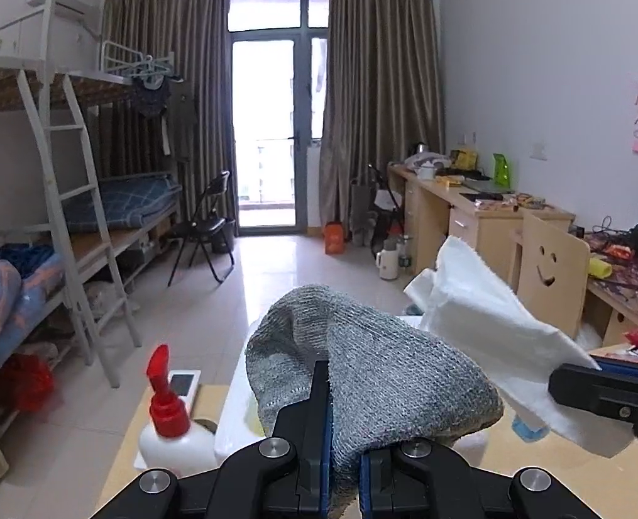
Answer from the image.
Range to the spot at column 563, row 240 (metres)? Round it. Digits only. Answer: 0.9
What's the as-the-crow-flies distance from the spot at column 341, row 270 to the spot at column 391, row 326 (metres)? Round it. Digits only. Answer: 2.8
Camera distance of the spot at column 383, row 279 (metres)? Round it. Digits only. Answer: 2.7
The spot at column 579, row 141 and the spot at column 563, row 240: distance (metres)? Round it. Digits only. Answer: 1.0
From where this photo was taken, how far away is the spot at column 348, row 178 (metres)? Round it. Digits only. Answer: 3.4
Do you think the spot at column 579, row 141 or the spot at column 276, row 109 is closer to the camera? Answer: spot at column 579, row 141
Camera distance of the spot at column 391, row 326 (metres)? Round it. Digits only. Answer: 0.1
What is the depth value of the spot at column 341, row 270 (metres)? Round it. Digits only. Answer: 2.9
